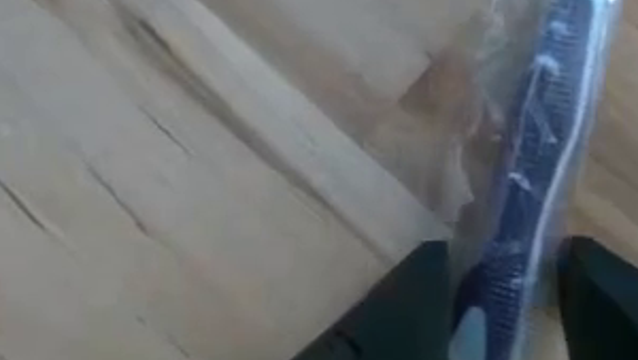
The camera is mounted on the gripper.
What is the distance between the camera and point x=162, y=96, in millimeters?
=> 111 millimeters
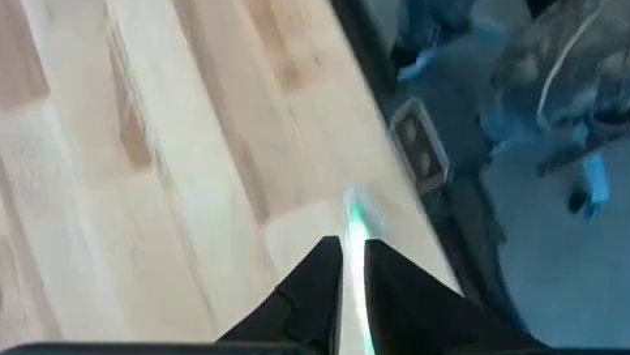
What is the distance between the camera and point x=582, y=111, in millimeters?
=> 579 millimeters
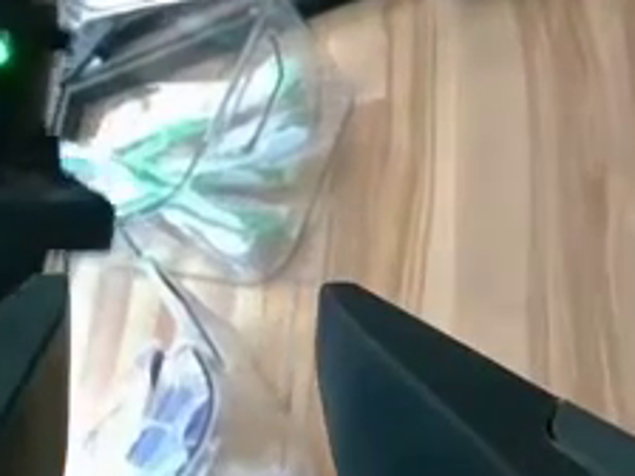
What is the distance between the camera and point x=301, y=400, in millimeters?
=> 497 millimeters
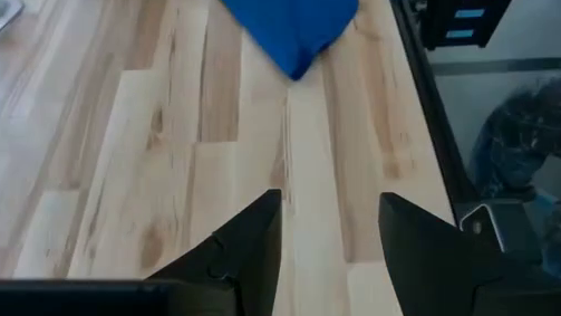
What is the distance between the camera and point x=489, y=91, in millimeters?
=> 1454 millimeters
